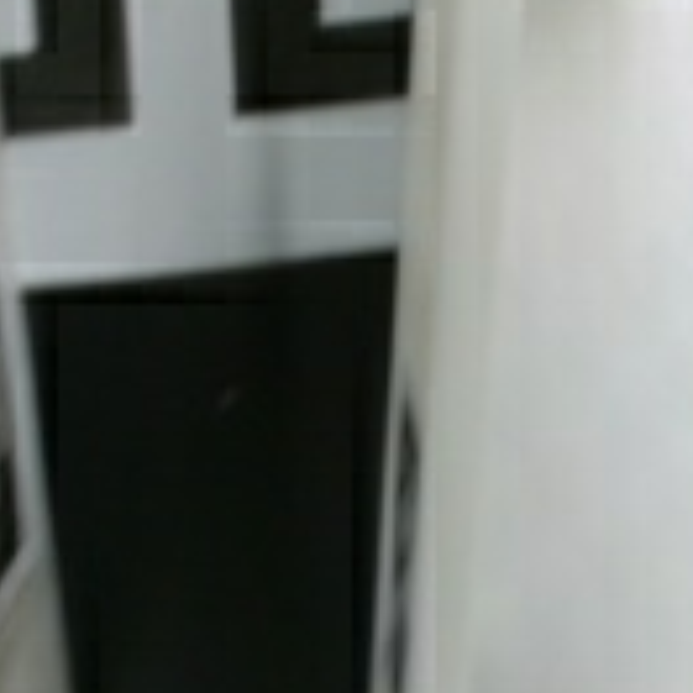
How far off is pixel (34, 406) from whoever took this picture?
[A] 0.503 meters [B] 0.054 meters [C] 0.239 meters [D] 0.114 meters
D
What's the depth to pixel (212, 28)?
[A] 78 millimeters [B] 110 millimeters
B
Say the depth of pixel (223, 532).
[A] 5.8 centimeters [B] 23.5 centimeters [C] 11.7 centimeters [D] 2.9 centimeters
C
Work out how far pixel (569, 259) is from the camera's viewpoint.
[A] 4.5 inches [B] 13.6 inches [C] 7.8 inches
A
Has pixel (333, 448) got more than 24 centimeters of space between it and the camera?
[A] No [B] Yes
A
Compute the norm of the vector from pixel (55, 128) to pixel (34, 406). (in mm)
21 millimeters.
